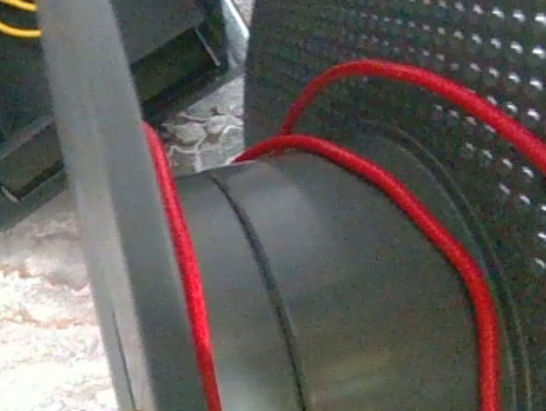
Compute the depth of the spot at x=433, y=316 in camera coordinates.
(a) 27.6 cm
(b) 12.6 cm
(b)
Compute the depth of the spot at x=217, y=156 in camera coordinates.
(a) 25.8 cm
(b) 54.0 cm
(a)
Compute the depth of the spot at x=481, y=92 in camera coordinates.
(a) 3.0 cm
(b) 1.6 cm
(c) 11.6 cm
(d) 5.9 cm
(c)
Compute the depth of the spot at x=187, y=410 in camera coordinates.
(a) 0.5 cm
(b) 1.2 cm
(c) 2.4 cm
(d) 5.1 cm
(d)
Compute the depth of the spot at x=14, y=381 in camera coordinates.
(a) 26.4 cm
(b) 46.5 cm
(a)
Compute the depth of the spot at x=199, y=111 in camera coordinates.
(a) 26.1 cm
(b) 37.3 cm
(a)
